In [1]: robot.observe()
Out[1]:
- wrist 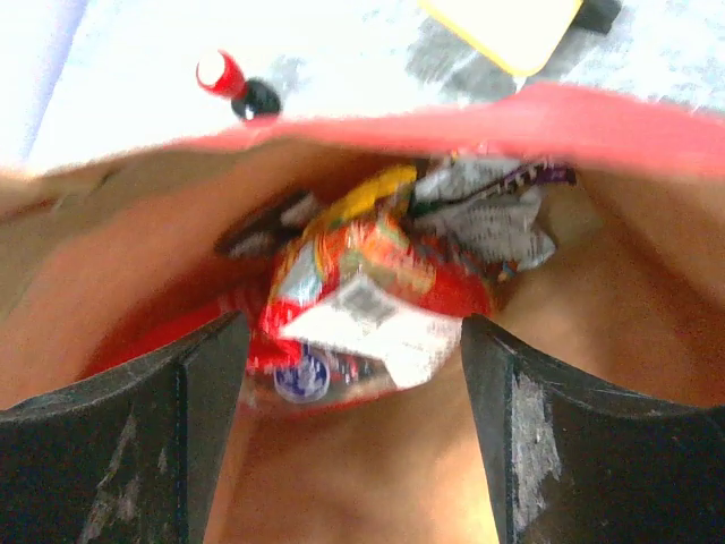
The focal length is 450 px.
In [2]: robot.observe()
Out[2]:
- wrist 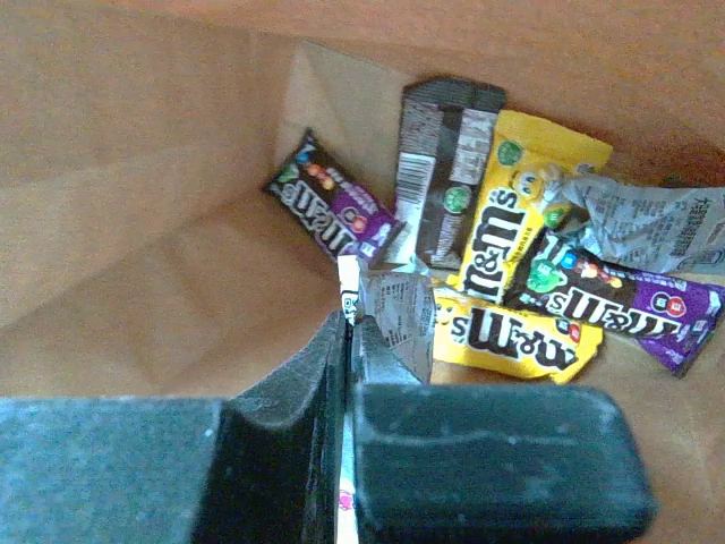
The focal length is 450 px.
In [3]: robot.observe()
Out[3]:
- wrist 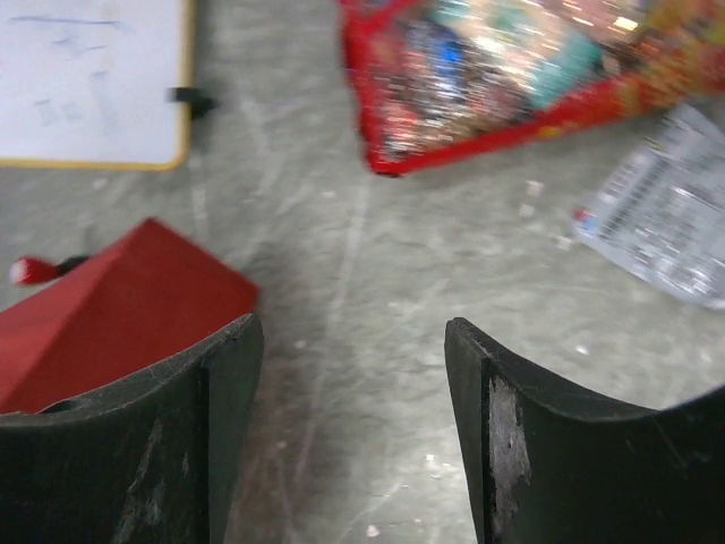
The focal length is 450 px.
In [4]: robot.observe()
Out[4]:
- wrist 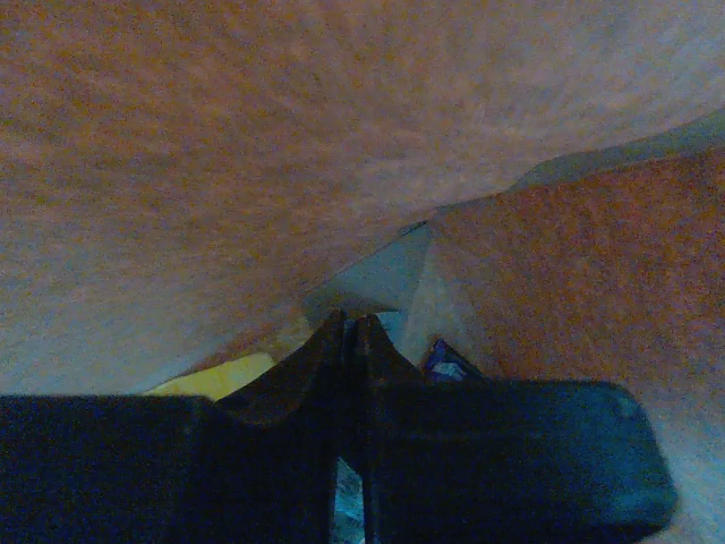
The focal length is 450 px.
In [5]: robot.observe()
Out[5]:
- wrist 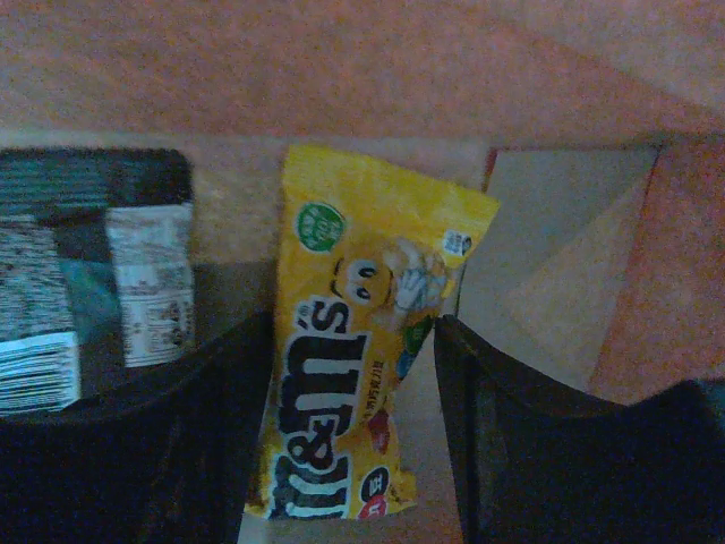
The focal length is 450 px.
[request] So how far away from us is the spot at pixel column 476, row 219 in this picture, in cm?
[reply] About 13.0 centimeters
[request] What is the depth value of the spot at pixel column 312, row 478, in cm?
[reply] About 12.7 centimeters
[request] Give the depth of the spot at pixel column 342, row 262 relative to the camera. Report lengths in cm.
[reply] About 11.8 centimeters
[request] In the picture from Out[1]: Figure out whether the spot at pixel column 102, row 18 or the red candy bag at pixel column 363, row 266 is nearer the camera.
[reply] The red candy bag at pixel column 363, row 266
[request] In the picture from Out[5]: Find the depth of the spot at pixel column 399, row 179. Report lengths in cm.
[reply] About 12.5 centimeters
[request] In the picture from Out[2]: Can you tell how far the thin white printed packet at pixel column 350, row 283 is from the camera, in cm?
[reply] About 14.0 centimeters
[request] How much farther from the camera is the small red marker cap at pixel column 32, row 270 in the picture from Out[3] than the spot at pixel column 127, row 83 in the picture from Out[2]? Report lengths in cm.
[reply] 30.8 centimeters
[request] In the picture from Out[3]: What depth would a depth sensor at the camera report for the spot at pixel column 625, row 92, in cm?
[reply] About 23.1 centimeters
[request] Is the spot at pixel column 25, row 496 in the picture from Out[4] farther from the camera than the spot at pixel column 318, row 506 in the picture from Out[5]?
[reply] No
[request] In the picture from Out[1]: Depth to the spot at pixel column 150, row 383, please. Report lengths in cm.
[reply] About 8.7 centimeters
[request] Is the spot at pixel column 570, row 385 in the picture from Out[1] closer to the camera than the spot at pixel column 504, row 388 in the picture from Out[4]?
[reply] No
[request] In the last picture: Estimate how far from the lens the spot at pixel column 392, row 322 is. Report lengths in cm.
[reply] About 12.6 centimeters
